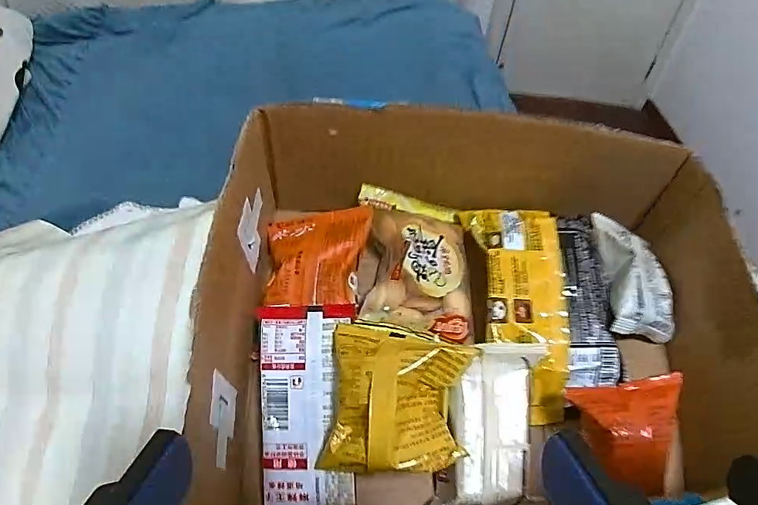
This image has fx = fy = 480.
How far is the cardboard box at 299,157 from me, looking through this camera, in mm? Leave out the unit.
310

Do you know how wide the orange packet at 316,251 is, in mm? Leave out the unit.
62

